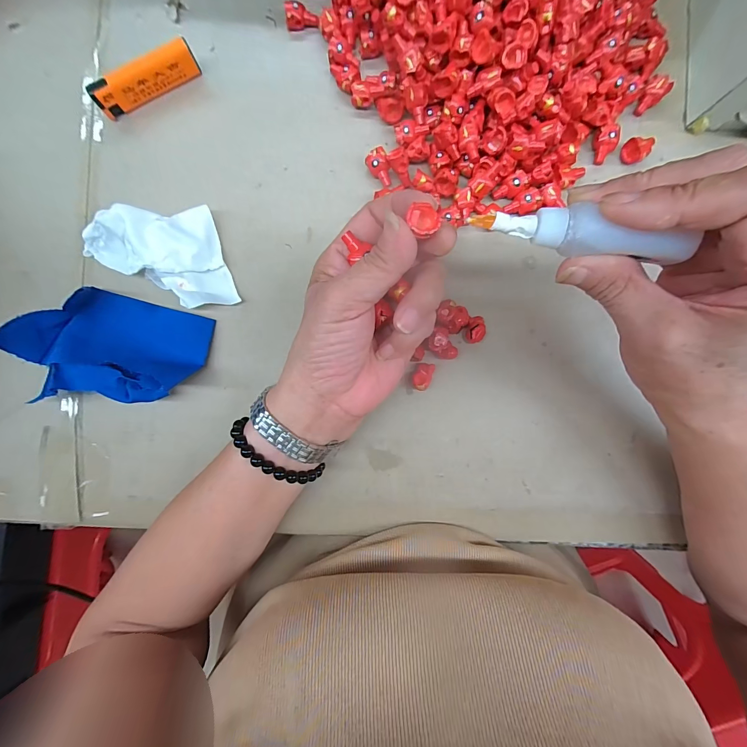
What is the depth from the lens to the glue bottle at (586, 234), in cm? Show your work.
Edges: (468, 220), (701, 239)
True size across the line of sight ≈ 10.1 cm
Size in the image = √((701 - 468)² + (239 - 220)²) = 234 px
Focal length ≈ 350 px
Depth = focal length · true size / size in the image = 350 · 10.1 / 234 = 15.1 cm
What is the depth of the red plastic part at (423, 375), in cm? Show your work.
Edges: (421, 362), (421, 391)
True size across the line of sight ≈ 2.1 cm
Size in the image = 391 - 362 = 29 px
Depth = focal length · true size / size in the image = 350 · 2.1 / 29 = 25.3 cm
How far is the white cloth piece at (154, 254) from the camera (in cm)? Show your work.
Edges: (84, 254), (223, 255)
True size across the line of sight ≈ 10.1 cm
Size in the image = √((223 - 84)² + (255 - 254)²) = 139 px
Depth = focal length · true size / size in the image = 350 · 10.1 / 139 = 25.4 cm
